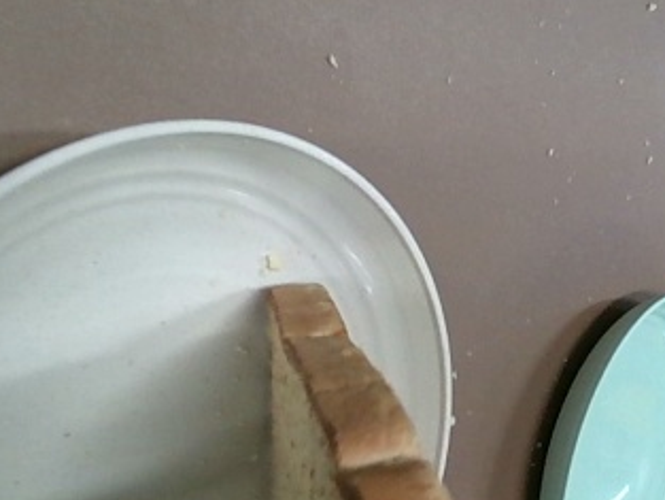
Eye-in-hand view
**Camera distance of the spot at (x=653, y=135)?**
Maybe 0.440 meters.

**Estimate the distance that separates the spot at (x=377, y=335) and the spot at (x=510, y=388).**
Best guess: 0.119 meters.

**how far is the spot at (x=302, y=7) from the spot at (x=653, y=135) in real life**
About 0.254 meters apart.

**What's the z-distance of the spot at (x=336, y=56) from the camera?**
It's 0.278 meters away.

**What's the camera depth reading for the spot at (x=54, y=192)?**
Estimated at 0.200 meters.

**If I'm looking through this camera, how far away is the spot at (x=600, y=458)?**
That's 0.437 meters.

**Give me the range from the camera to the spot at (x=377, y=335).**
Roughly 0.285 meters from the viewpoint.

